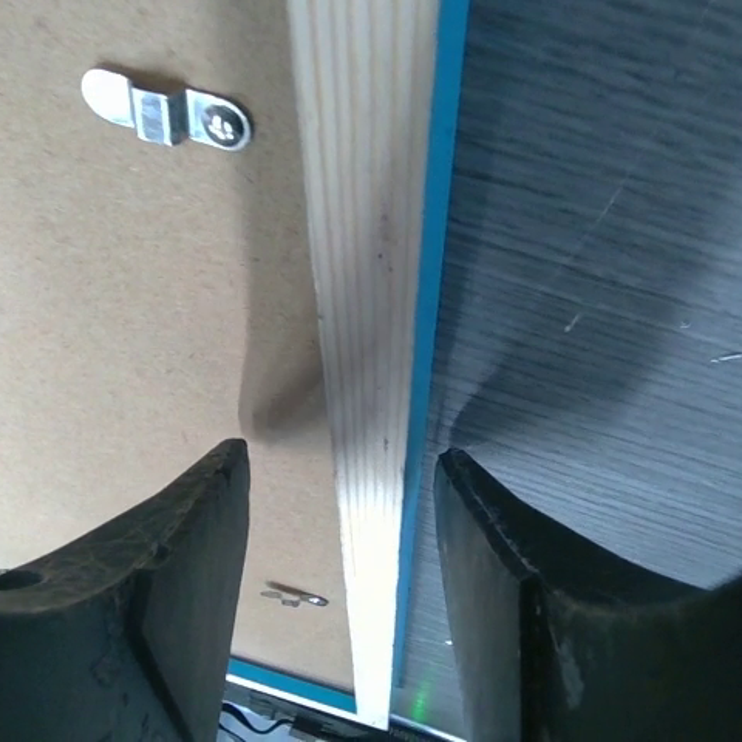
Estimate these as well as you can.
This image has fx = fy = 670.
the small metal clip at (167,116) less than 5 cm from the end effector fingertips
Return JSON.
=> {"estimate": false}
